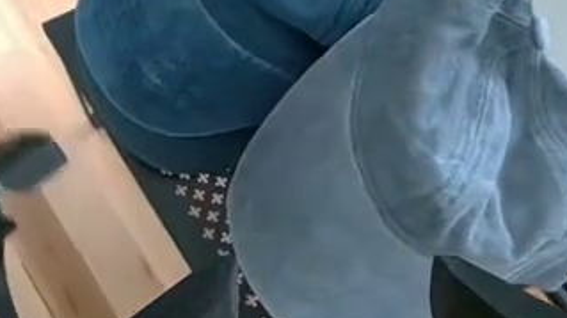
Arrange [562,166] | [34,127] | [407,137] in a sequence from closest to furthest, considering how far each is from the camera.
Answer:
1. [407,137]
2. [562,166]
3. [34,127]

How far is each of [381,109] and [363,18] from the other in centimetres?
5.7

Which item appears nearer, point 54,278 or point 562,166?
point 562,166

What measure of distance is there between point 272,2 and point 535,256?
18.5 cm

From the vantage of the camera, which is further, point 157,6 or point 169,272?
point 169,272

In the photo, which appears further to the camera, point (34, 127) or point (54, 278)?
point (34, 127)

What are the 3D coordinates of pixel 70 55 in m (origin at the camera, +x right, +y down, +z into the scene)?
(-0.141, -0.068, 0.383)

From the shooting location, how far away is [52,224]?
496mm

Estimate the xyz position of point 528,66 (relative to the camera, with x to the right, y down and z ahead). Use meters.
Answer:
(0.124, -0.046, 0.290)

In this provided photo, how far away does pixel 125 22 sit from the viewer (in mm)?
341

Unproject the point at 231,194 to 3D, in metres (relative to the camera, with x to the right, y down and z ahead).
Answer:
(-0.028, 0.019, 0.309)

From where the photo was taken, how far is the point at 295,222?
0.283 metres

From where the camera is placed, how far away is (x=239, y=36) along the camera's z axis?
1.064 ft

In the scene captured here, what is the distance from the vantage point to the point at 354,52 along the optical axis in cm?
28.5

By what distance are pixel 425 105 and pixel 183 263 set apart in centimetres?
30.8

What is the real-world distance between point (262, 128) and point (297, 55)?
0.048m

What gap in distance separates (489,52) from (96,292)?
0.364 metres

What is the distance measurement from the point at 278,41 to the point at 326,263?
4.89 inches

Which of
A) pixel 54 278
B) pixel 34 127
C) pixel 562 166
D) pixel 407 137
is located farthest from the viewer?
pixel 34 127

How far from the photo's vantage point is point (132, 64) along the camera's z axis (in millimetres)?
335

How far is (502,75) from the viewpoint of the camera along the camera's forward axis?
0.286m

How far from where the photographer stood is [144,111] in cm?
33.7

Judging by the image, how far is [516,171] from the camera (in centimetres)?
28.1
